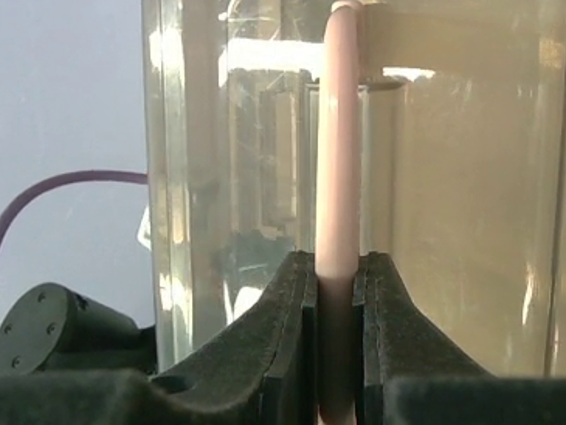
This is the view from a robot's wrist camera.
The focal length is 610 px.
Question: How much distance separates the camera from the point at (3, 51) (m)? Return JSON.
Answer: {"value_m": 0.683}

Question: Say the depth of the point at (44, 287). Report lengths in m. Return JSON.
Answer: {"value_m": 0.390}

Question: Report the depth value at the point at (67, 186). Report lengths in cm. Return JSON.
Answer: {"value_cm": 75.0}

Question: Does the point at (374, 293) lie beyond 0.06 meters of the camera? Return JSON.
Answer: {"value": true}

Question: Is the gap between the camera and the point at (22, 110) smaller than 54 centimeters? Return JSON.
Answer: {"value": false}

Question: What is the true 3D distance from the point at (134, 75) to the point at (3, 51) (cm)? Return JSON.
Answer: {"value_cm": 13.7}

